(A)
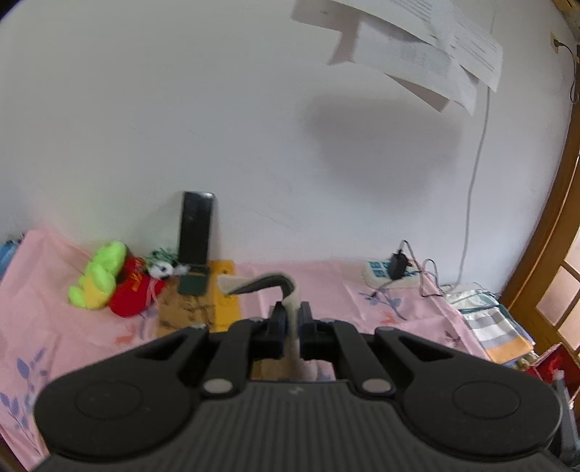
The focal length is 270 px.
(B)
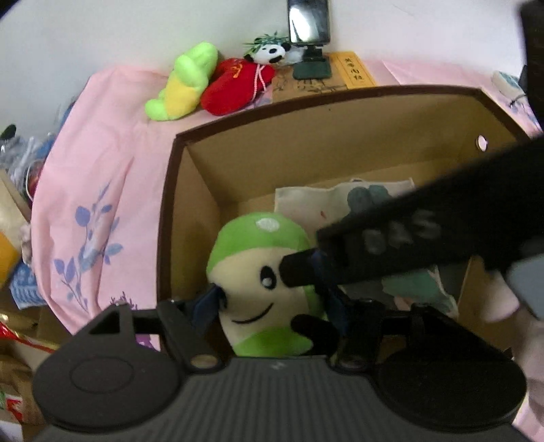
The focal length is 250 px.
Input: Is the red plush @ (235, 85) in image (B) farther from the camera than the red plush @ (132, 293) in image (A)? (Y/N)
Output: N.
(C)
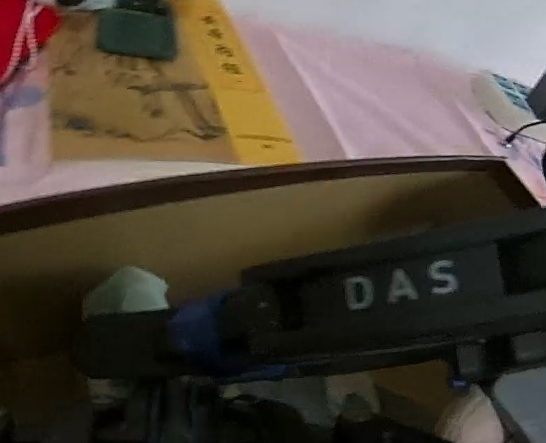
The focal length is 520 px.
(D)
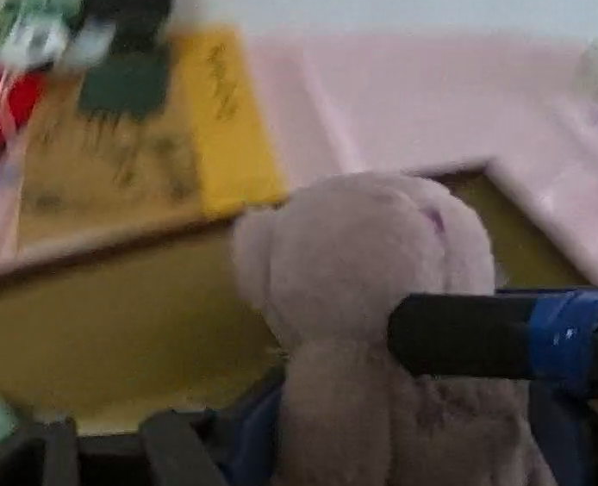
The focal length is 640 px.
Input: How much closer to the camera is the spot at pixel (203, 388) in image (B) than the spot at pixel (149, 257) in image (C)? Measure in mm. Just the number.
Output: 150
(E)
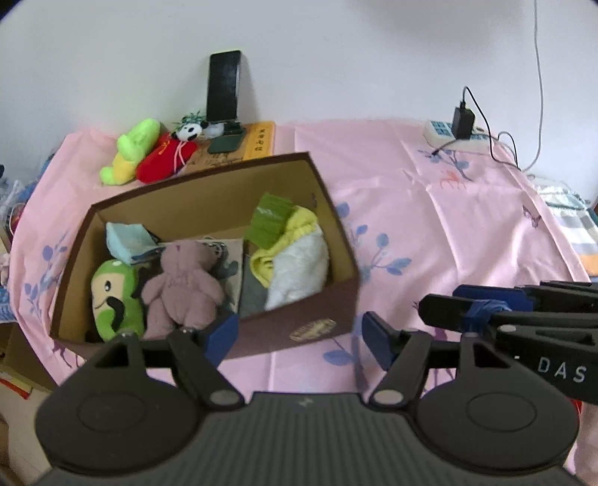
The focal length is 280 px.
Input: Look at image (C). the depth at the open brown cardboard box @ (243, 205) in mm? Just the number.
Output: 204
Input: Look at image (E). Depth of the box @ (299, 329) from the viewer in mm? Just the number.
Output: 244
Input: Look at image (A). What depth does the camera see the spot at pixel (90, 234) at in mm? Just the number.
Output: 549
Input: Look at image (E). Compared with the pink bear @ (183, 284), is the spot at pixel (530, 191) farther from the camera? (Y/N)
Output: Y.
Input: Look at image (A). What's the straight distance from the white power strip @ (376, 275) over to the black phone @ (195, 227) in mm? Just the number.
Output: 485
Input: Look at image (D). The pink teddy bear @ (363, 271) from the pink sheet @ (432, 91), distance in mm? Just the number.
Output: 441
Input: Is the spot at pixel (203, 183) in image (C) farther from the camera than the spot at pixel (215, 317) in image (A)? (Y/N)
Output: N.
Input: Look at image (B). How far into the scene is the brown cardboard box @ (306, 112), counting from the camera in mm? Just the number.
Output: 198
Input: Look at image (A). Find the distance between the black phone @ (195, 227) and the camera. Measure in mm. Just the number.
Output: 586
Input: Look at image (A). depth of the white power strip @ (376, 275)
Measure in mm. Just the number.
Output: 723
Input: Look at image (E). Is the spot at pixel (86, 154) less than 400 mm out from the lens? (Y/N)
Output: N.
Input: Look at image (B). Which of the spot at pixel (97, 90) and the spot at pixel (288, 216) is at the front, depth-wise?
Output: spot at pixel (288, 216)
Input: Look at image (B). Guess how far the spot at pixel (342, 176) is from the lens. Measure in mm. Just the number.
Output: 271
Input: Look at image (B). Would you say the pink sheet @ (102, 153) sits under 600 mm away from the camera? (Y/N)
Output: Y.
